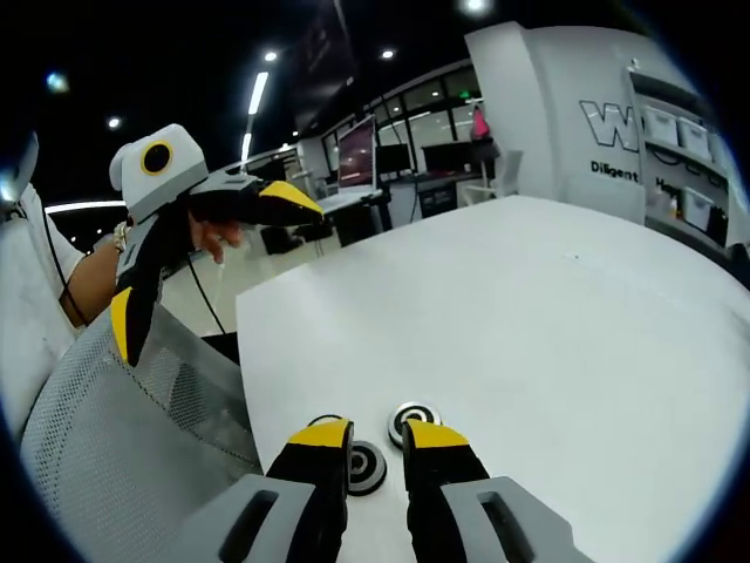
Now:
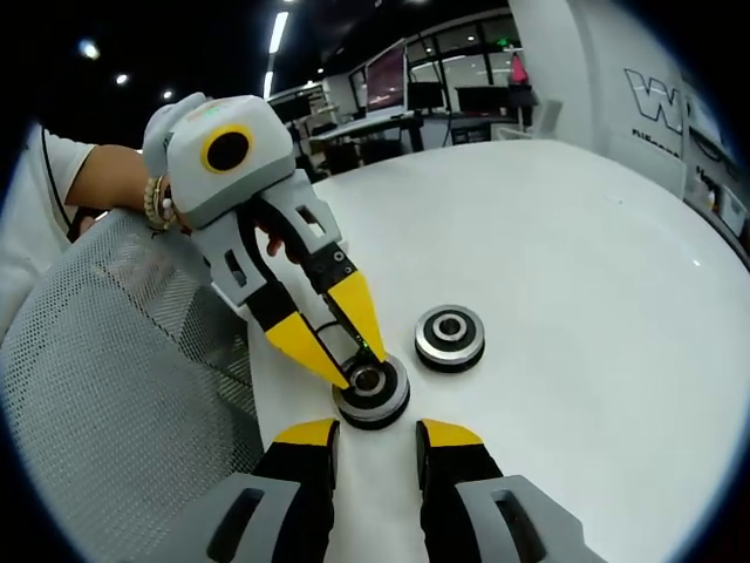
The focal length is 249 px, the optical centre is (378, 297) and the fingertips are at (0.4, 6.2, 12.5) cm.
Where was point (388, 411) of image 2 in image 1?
[370, 483]
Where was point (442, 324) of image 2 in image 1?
[408, 417]
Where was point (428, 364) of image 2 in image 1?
[399, 447]
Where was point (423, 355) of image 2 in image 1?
[395, 442]
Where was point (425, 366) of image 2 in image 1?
[398, 448]
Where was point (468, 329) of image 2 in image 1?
[428, 419]
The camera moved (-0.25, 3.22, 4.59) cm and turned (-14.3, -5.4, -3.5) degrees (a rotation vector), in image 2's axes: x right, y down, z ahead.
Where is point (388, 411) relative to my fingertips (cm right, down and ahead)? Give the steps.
Match in image 1: (370, 483)
Lens distortion: too large to triangulate
Depth by eye ≈ 11.6 cm
Right of the camera ≈ 0.5 cm
Down from the camera ≈ 5.7 cm
From the fingertips = (right, down, depth) − fingertips = (0.5, 5.7, 11.6) − (0.4, 6.2, 12.5) = (0.1, -0.5, -0.9) cm
If I closed now, would that point be between the fingertips? yes
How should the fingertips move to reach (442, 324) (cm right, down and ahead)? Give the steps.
Match in image 1: (408, 417)
Lens distortion: too large to triangulate
Depth by eye ≈ 14.4 cm
Right of the camera = (x − centre x) × depth ÷ focal length = (442 − 378) × 14.4 ÷ 249 = 3.7 cm
Down from the camera = (y − centre y) × depth ÷ focal length = (324 − 297) × 14.4 ÷ 249 = 1.6 cm
From the fingertips = (right, down, depth) − fingertips = (3.7, 1.6, 14.4) − (0.4, 6.2, 12.5) = (3.3, -4.6, 1.9) cm
If I closed now, would that point be between the fingertips? no
